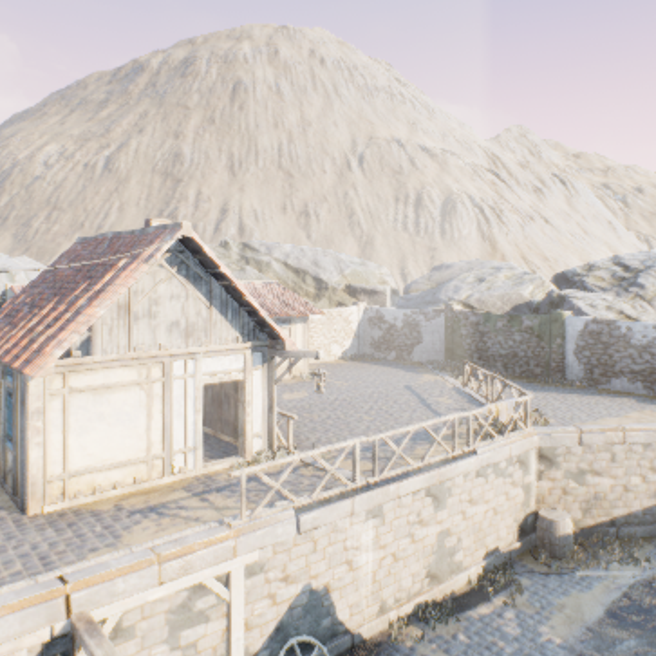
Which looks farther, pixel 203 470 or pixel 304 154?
pixel 304 154

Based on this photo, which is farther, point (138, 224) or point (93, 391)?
point (138, 224)

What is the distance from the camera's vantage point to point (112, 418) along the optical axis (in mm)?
13313

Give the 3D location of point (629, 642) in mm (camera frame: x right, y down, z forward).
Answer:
(6747, 6922, 13261)

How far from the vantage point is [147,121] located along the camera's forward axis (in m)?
76.2

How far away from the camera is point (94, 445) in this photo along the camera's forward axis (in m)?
13.1

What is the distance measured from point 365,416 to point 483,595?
6.80 m

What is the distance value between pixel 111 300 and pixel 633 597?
1455 cm

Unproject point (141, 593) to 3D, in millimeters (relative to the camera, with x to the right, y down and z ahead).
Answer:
(-3028, 4304, 10140)

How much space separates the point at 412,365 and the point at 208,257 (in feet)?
64.1

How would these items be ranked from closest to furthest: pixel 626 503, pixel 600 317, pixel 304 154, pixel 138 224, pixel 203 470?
pixel 203 470 → pixel 626 503 → pixel 600 317 → pixel 138 224 → pixel 304 154

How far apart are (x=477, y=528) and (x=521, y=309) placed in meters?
17.7

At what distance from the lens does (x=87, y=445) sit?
13.0 meters

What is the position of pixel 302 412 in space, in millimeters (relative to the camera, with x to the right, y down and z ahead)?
(-842, 2902, 20896)

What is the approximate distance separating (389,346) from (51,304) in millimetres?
21599

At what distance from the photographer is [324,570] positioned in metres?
12.8

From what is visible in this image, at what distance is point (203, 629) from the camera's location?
11.1 meters

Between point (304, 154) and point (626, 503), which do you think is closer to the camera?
point (626, 503)

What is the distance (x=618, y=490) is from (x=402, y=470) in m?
8.40

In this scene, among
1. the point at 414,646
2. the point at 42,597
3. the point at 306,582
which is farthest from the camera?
the point at 414,646

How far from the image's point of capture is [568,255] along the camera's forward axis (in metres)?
63.2

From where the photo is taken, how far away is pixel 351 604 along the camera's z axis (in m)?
13.4

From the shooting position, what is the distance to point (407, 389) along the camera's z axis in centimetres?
2485
